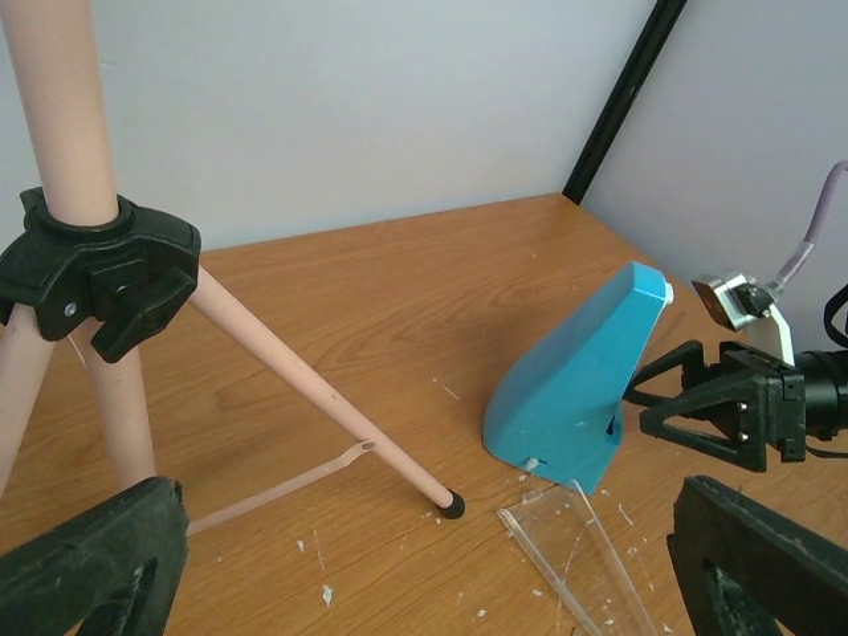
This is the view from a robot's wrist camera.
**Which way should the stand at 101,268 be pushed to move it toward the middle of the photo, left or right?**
Right

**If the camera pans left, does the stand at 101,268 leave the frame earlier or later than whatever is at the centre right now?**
Later

